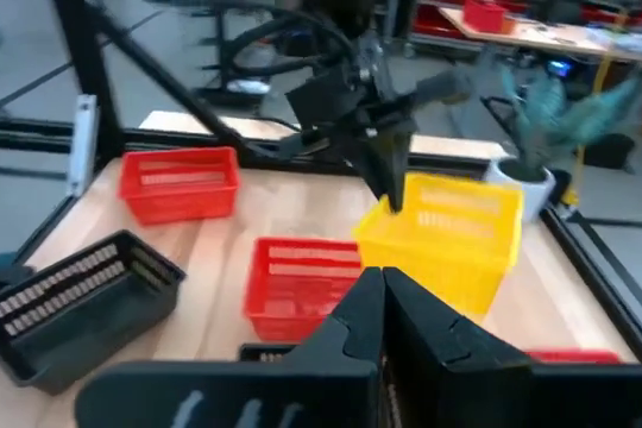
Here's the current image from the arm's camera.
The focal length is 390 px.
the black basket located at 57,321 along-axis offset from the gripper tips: 22.9 cm
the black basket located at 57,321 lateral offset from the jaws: 30.2 cm to the left
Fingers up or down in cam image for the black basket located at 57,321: Down
